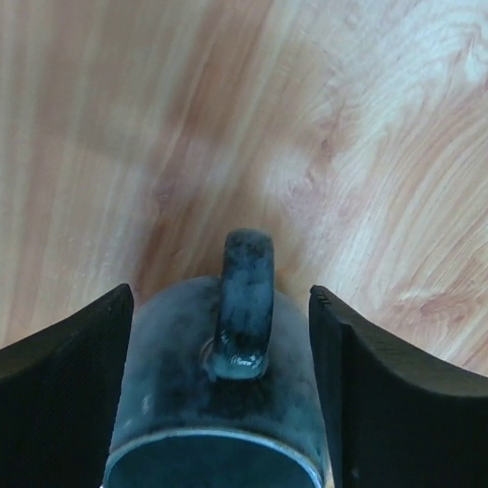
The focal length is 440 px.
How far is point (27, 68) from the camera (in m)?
0.161
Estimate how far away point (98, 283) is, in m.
0.214
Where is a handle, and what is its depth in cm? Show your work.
Location: (245, 314)
Edge pixels: (235, 378), (252, 230)
Span in the image = √((252 − 235)² + (378 − 230)²) = 149 px
Real span ≈ 4.7 cm
Distance from the camera = focal length × real span ÷ span in the image = 440 × 4.7 ÷ 149 = 13.9 cm
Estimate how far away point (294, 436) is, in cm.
14.1
